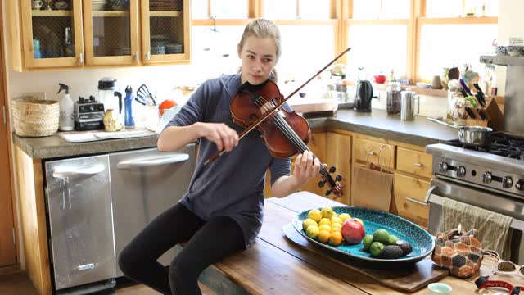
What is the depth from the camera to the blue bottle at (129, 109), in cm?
392.0
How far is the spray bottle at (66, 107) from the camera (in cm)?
375.2
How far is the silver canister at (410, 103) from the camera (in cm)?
409.6
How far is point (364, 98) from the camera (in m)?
4.465
